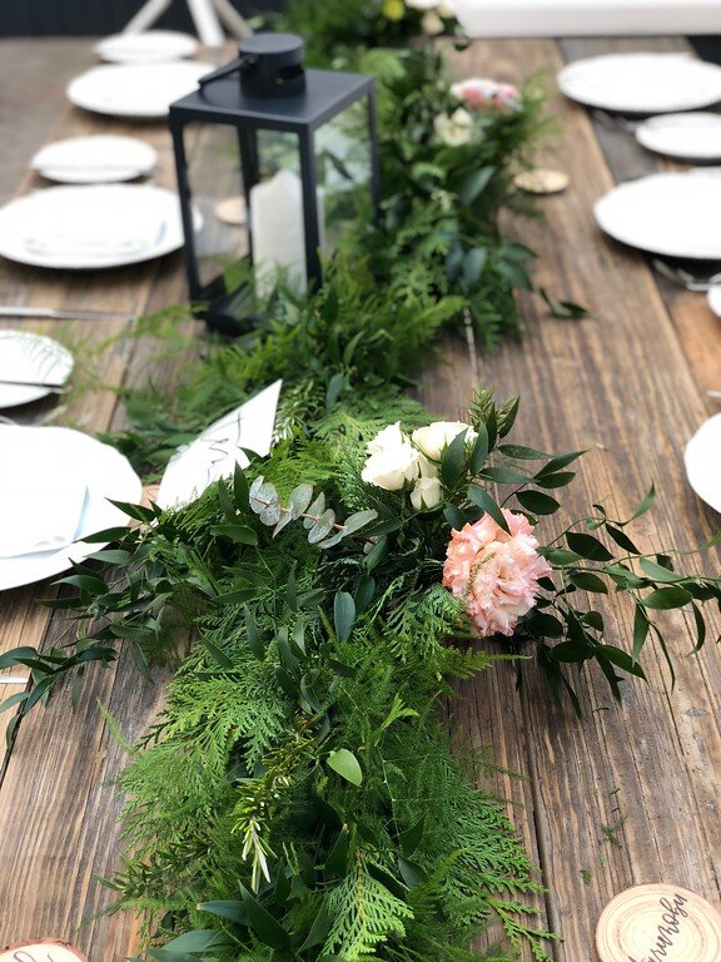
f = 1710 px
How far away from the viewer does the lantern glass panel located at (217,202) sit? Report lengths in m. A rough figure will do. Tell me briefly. About 1.9 metres from the camera.
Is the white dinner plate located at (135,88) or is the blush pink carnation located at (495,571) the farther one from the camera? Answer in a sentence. The farther one is the white dinner plate.
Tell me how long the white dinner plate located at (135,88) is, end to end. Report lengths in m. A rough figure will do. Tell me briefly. 0.2 metres end to end.
